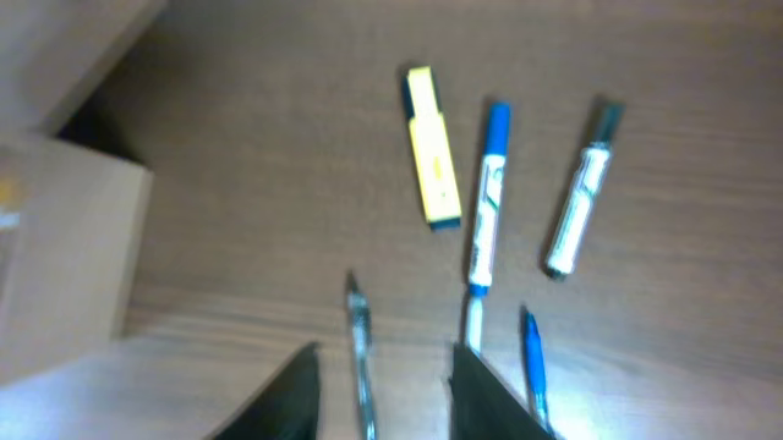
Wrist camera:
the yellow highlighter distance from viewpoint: 28.8cm
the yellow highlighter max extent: 11.8cm
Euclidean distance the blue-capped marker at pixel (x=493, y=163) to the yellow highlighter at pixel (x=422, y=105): 6.6cm
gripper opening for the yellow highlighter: 2.5cm
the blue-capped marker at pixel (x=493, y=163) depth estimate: 28.7cm
